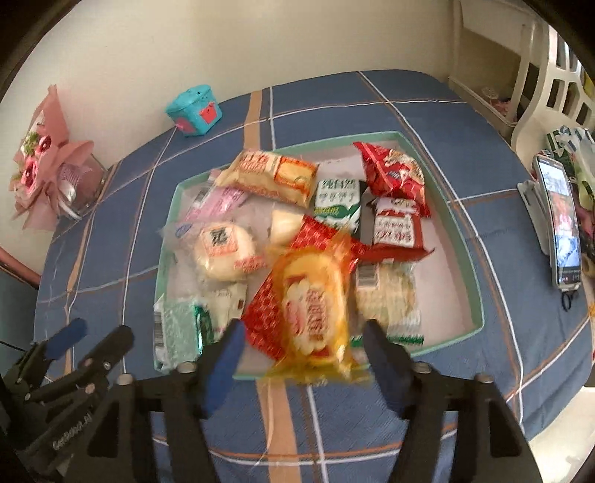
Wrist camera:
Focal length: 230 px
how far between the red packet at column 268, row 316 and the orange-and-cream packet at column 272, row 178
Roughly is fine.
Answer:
about 13 centimeters
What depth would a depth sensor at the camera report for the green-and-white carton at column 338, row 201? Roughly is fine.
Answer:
about 20 centimeters
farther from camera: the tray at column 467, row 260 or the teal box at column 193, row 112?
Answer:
the teal box
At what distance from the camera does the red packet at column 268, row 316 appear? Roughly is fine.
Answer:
about 18 centimeters
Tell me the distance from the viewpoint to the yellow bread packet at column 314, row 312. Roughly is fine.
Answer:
about 13 centimeters
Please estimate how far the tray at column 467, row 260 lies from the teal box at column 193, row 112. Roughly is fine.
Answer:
about 45 centimeters
